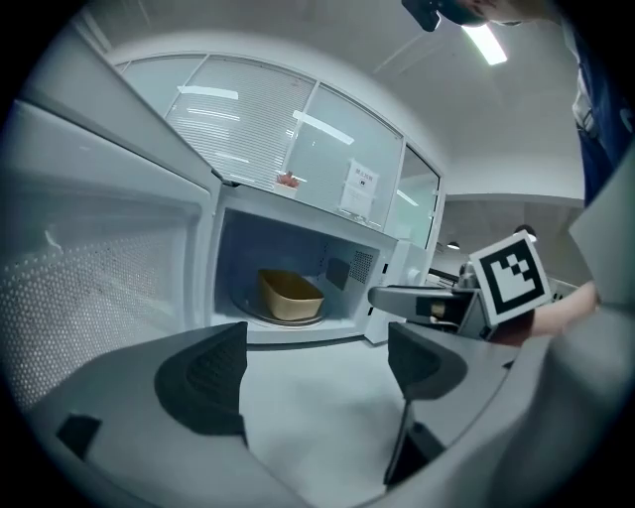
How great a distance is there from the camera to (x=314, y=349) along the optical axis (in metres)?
0.26

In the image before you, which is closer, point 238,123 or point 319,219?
point 319,219

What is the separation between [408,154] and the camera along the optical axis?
4.830ft

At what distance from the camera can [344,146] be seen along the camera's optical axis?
1.14 m

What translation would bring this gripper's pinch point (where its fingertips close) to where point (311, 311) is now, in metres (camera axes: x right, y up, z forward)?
(-0.024, -0.061, 0.176)

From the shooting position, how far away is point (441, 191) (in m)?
1.73

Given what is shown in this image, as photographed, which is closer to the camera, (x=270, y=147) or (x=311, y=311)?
(x=311, y=311)

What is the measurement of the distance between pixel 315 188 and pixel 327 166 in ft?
0.74

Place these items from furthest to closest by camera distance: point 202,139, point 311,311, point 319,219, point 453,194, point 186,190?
point 453,194, point 202,139, point 311,311, point 319,219, point 186,190

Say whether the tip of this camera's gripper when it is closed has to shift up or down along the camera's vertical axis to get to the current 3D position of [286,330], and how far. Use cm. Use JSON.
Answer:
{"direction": "down", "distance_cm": 8.0}

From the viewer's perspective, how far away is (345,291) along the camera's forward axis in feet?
1.19

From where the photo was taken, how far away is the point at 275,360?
0.21 meters

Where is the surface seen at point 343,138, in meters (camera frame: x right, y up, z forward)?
(0.218, 1.015, 1.118)

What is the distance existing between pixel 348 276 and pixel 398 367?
0.986ft

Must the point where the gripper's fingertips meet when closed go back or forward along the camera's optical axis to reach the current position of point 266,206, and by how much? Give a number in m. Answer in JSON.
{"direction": "forward", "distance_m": 0.076}

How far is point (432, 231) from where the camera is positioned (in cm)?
178.8

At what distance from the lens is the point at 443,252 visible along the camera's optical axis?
13.268ft

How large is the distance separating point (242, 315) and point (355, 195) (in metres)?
1.28

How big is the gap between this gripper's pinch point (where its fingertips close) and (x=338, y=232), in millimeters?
160

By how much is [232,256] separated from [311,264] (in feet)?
0.82

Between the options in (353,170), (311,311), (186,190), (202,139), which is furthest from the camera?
(353,170)

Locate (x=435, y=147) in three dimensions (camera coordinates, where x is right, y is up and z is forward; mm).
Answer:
(1657, 1522, 1548)

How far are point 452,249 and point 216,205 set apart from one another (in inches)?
223.77

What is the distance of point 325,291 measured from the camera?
44.2cm

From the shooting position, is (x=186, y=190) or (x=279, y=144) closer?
(x=186, y=190)

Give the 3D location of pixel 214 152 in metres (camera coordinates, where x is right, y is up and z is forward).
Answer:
(-0.726, 0.708, 0.800)

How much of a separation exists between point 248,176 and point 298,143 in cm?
46.0
